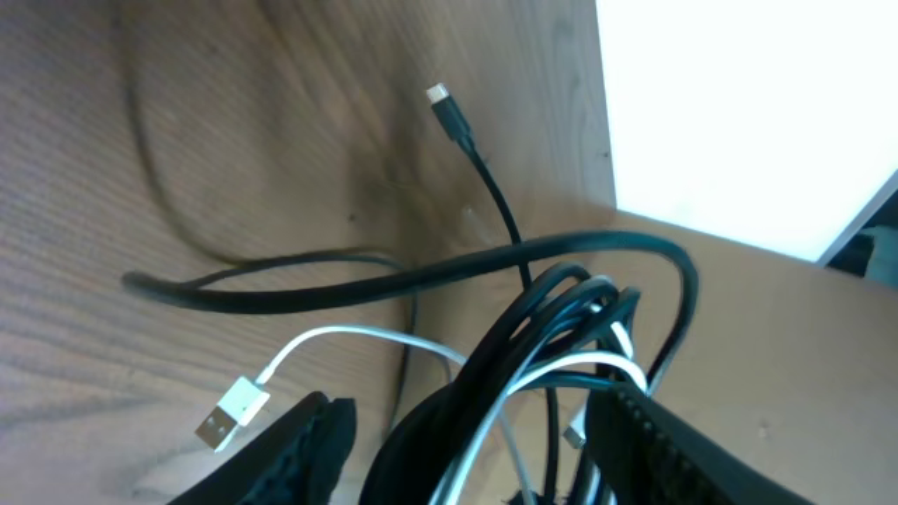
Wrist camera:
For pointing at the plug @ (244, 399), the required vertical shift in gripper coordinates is down.
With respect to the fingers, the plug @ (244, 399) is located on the left.
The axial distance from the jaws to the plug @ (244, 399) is 15.4 cm.
